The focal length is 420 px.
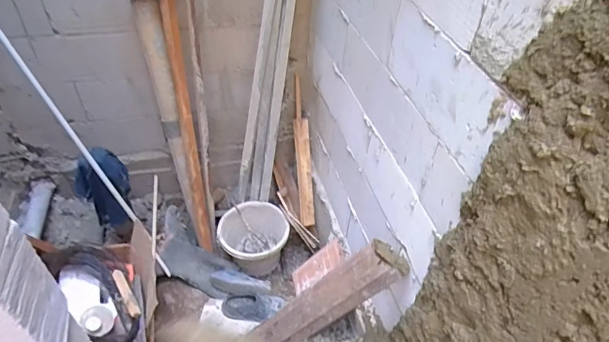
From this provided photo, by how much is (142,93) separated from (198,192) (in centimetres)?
49.7

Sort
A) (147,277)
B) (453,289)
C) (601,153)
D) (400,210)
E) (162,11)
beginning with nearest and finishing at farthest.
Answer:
(601,153) → (453,289) → (400,210) → (162,11) → (147,277)

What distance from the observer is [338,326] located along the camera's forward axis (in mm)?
1635

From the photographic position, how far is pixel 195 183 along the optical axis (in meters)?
1.637

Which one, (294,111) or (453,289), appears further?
(294,111)

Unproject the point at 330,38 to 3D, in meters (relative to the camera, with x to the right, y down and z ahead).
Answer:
(0.091, -0.455, 1.458)

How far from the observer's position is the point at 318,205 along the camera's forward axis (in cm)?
189.6

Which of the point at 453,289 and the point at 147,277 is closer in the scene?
the point at 453,289

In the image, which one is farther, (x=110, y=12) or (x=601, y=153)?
(x=110, y=12)

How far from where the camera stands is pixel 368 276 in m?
1.176

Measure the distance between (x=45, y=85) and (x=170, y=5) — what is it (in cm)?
58.4

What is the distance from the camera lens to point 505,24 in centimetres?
69.3

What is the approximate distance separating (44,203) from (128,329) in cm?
87.6

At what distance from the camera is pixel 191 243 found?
177.8 centimetres

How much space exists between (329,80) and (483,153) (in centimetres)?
85.6

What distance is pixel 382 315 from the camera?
1416mm

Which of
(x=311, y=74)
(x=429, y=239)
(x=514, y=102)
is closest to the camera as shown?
(x=514, y=102)

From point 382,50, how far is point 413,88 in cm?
18.6

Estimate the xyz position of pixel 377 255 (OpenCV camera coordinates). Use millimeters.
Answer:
(195, 227, 1135)

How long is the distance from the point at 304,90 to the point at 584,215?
1.337m

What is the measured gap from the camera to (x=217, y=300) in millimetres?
1661

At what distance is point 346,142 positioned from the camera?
147.8cm

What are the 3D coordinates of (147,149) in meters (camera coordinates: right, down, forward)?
(-0.712, -0.097, 1.928)
